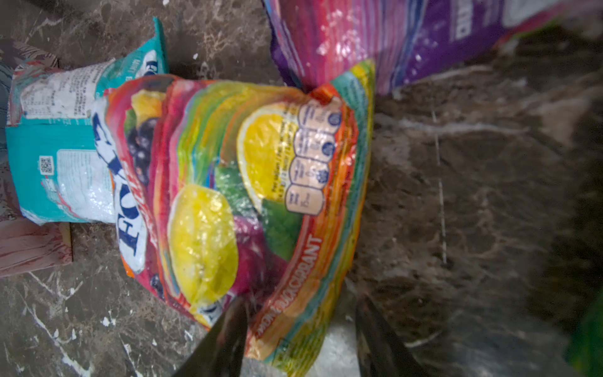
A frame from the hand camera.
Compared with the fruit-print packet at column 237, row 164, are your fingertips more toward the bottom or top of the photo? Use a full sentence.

The fingertips are nearer the bottom of the photo than the fruit-print packet at column 237, row 164.

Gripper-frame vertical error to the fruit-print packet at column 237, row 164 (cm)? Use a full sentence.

In end-effector coordinates, the vertical delta from the gripper's pointing axis to the fruit-print packet at column 237, row 164 is 6.2 centimetres up.

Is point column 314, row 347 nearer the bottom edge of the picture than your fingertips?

Yes.

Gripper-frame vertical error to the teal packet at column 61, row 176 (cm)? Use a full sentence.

In end-effector coordinates, the vertical delta from the gripper's pointing axis to the teal packet at column 61, row 176 is 3.1 centimetres up.

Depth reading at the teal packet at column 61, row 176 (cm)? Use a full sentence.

Seen from the camera, the teal packet at column 61, row 176 lies at a depth of 14.1 centimetres.

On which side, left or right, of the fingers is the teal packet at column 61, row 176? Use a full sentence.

The teal packet at column 61, row 176 is positioned to the gripper's left.

